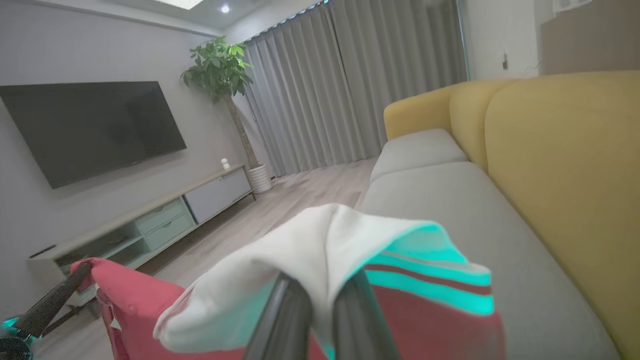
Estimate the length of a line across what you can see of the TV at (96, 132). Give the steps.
True size ~ 71.0 cm
Edge pixels: (81, 83), (108, 171)
Size in pixels = sqrt((108 - 81)**2 + (171 - 83)**2) = 92 px
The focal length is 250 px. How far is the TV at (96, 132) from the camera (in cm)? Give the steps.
Depth = focal length * true size / size in pixels = 250 * 71.0 / 92 = 192.9 cm
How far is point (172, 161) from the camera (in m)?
2.557
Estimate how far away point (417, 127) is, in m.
2.427
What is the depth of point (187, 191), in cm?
229.3
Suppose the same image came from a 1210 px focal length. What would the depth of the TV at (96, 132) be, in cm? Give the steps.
Depth = focal length * true size / size in pixels = 1210 * 71.0 / 92 = 933.8 cm
